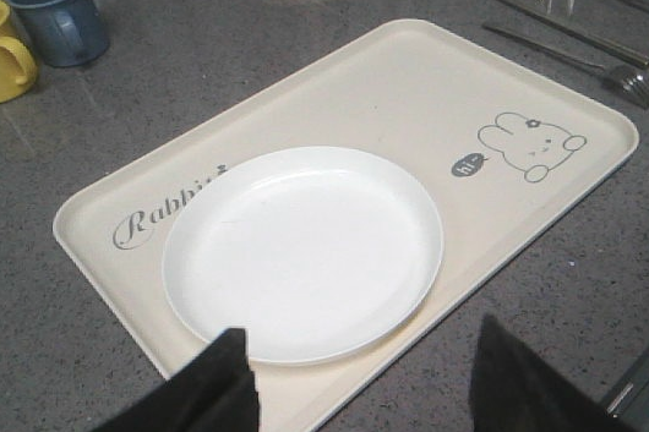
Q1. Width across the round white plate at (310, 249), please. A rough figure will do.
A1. approx. 180 millimeters

